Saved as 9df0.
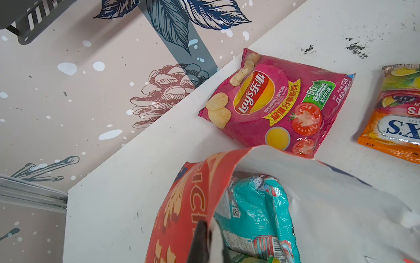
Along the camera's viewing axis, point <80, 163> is 57.3 cm out.
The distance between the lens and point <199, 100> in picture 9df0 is 52.5 cm.
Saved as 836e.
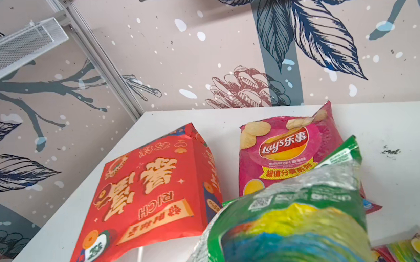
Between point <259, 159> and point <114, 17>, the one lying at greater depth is point <114, 17>.
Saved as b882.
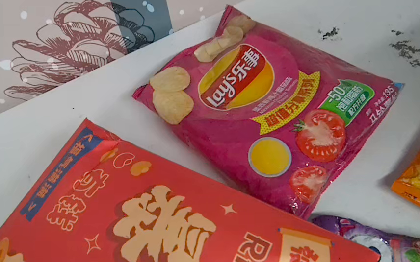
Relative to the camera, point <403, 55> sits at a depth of 50.7 cm.
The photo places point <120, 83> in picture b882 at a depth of 51.4 cm.
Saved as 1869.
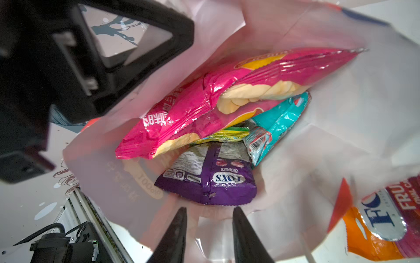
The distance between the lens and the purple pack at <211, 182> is 17.3 cm.
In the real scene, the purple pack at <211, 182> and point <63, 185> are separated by 70.8 cm, point to point.
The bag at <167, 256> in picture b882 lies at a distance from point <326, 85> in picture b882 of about 25.7 cm.
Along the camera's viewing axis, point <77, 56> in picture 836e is 78.3 cm out.
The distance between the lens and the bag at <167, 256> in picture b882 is 22.7 cm.
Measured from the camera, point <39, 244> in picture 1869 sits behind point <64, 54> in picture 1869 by 24.2 cm.
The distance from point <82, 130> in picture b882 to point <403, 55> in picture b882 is 42.5 cm.
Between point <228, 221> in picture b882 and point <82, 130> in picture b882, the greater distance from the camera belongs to point <82, 130> in picture b882.
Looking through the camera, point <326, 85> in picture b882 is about 39.7 cm away.
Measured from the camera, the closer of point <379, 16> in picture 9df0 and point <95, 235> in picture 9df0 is point <379, 16> in picture 9df0.
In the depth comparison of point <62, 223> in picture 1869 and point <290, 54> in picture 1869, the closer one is point <290, 54> in picture 1869.
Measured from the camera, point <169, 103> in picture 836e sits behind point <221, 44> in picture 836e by 23.7 cm.
